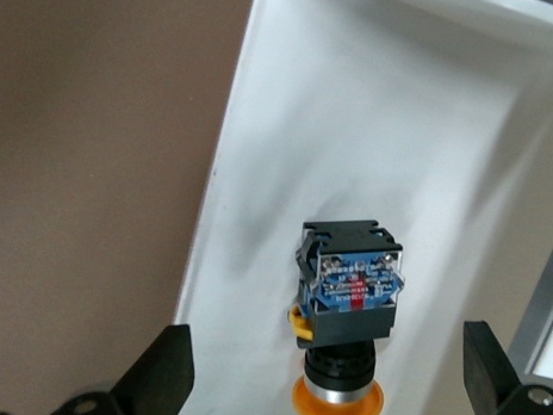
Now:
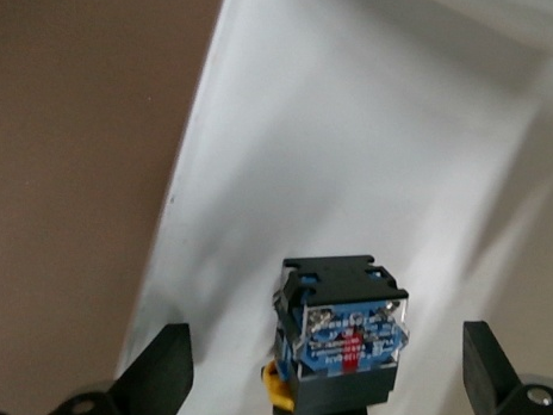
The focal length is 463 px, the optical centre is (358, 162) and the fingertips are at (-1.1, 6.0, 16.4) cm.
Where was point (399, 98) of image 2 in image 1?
[397, 89]
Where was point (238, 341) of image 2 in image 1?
[270, 290]
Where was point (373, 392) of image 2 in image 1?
[377, 327]
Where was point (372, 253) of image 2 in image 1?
[376, 218]
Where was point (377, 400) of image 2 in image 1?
[380, 334]
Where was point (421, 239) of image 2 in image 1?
[419, 206]
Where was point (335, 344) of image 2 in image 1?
[343, 286]
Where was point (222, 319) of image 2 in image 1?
[256, 271]
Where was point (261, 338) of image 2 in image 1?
[288, 288]
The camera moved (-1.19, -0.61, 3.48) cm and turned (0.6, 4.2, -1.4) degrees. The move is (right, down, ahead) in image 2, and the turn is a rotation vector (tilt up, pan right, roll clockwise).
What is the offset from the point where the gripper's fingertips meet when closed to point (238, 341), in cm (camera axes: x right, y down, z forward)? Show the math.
In image 1: (270, 290)
Lens distortion: small
Without the rotation = (270, 290) rotated by (-0.6, -4.2, 1.4) degrees = (231, 295)
Disparity in y = 295 - 341 = -46 px
Pixels from centre = 295 - 162 = 133 px
Depth = (focal length * move down - pixels from centre * move ahead) / disparity = (463 * (-0.61) - 133 * 3.48) / (-46) = (-282.43 - 462.84) / (-46) = -745.27 / (-46) = 16.2 cm
Right of the camera = (x - centre x) * depth / focal length = (238 - 358) * 16.2 / 463 = -4.2 cm
Down from the camera = (y - centre y) * depth / focal length = (341 - 162) * 16.2 / 463 = 6.3 cm
Offset = (right, down, depth) - fingertips = (-4.2, 6.3, 16.2) - (-1.1, 6.0, 16.4) = (-3.1, 0.3, -0.2) cm
Is that point where the fingertips would close? maybe
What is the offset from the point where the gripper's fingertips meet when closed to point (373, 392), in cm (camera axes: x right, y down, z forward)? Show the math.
In image 1: (377, 327)
Lens distortion: small
Without the rotation = (377, 327) rotated by (-0.6, -4.2, 1.4) degrees = (339, 332)
Disparity in y = 332 - 392 = -60 px
Pixels from centre = 332 - 162 = 170 px
Depth = (focal length * move down - pixels from centre * move ahead) / disparity = (463 * (-0.61) - 170 * 3.48) / (-60) = (-282.43 - 591.6) / (-60) = -874.03 / (-60) = 14.6 cm
Right of the camera = (x - centre x) * depth / focal length = (373 - 358) * 14.6 / 463 = 0.5 cm
Down from the camera = (y - centre y) * depth / focal length = (392 - 162) * 14.6 / 463 = 7.3 cm
Offset = (right, down, depth) - fingertips = (0.5, 7.3, 14.6) - (-1.1, 6.0, 16.4) = (1.6, 1.3, -1.8) cm
Is that point where the fingertips would close? maybe
